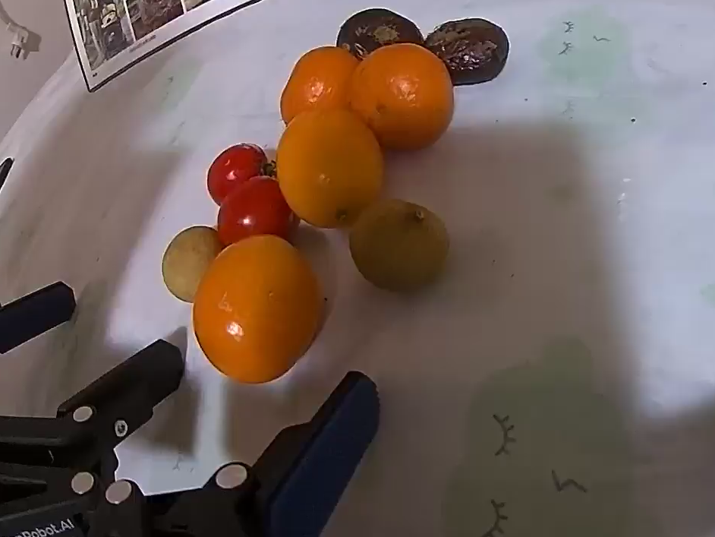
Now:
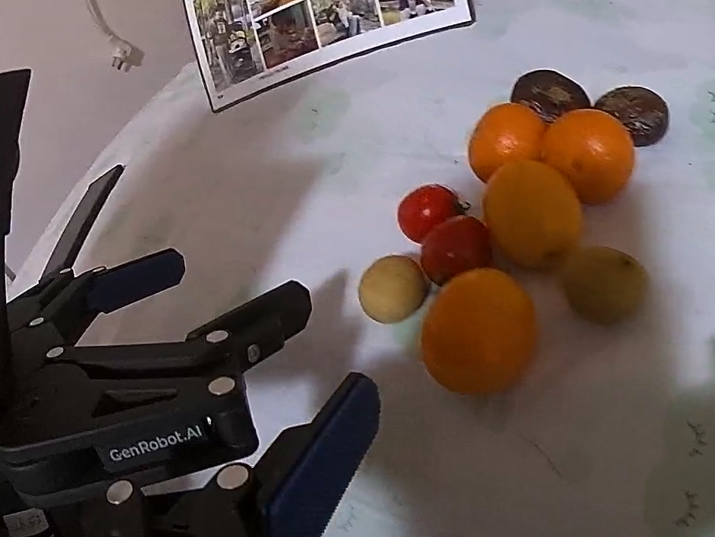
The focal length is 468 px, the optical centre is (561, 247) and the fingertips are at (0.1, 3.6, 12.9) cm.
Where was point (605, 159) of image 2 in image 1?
[409, 99]
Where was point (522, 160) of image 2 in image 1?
[326, 108]
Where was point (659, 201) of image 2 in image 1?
[483, 144]
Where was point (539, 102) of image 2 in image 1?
[361, 43]
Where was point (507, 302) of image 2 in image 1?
[272, 274]
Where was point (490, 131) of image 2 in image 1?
[300, 79]
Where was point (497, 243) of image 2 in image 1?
[289, 204]
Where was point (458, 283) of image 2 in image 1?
[227, 253]
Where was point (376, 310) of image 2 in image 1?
[177, 289]
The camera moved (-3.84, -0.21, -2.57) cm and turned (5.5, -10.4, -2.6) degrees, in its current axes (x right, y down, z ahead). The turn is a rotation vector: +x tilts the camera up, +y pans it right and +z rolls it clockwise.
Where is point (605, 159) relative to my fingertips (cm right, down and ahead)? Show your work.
Match in image 1: (409, 99)
Lens distortion: too large to triangulate
Depth by eye ≈ 18.5 cm
Right of the camera = (x - centre x) * depth / focal length = (605 - 561) * 18.5 / 468 = 1.7 cm
Down from the camera = (y - centre y) * depth / focal length = (159 - 247) * 18.5 / 468 = -3.5 cm
From the fingertips = (right, down, depth) - fingertips = (1.7, -3.5, 18.5) - (0.1, 3.6, 12.9) = (1.6, -7.1, 5.6) cm
Would the fingertips close on that exact spot? no
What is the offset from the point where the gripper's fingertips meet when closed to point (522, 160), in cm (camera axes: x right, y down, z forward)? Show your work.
Match in image 1: (326, 108)
Lens distortion: too large to triangulate
Depth by eye ≈ 18.1 cm
Right of the camera = (x - centre x) * depth / focal length = (522 - 561) * 18.1 / 468 = -1.5 cm
Down from the camera = (y - centre y) * depth / focal length = (160 - 247) * 18.1 / 468 = -3.4 cm
From the fingertips = (right, down, depth) - fingertips = (-1.5, -3.4, 18.1) - (0.1, 3.6, 12.9) = (-1.6, -7.0, 5.2) cm
Would the fingertips close on that exact spot? no
